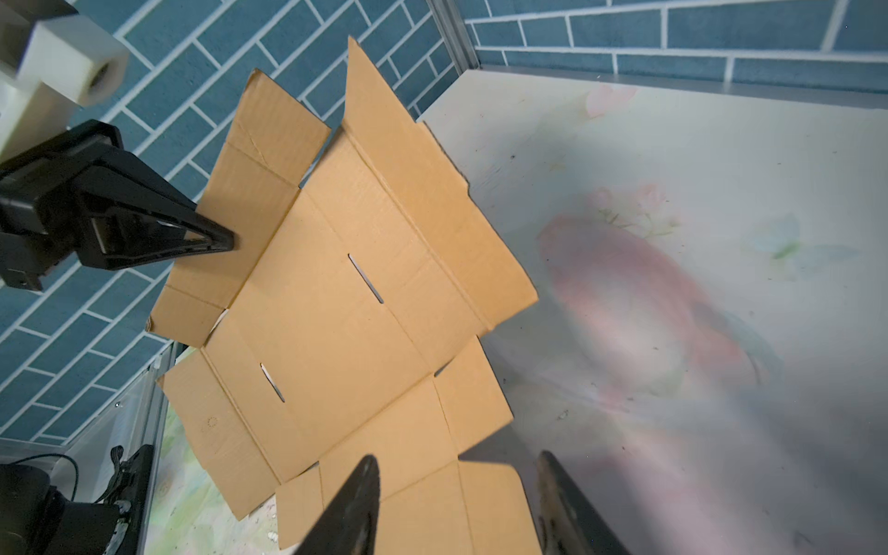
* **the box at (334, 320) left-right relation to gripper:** left
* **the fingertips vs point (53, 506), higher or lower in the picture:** higher
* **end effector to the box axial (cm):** 13.8
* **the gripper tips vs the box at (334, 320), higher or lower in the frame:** lower
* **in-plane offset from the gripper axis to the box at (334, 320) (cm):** left: 8.5, then down: 3.6
